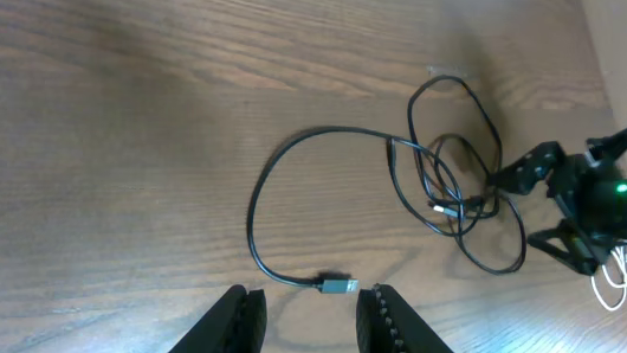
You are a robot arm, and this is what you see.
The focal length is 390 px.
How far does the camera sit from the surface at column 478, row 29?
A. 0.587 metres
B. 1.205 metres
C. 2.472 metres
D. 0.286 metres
A
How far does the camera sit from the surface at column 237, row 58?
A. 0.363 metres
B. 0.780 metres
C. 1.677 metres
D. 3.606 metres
A
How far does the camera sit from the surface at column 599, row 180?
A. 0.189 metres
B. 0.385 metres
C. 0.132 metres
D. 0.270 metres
B
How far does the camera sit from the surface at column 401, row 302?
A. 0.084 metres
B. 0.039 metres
A
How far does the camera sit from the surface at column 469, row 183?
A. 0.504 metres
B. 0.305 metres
A
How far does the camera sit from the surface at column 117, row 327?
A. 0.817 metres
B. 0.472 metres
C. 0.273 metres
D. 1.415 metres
C
